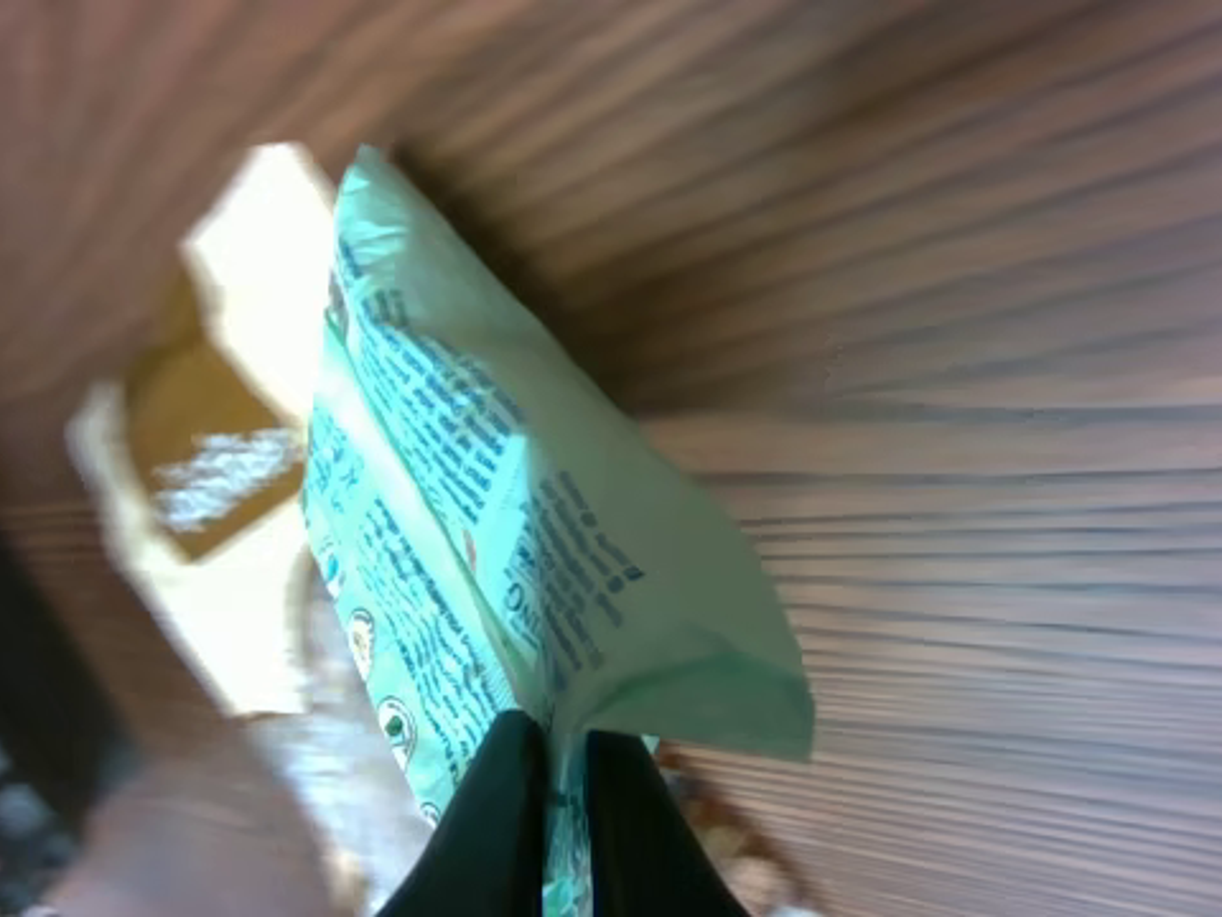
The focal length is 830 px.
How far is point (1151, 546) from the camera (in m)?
0.127
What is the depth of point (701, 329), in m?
0.145
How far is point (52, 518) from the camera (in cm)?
30.1
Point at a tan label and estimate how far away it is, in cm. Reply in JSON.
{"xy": [210, 441], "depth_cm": 19.9}
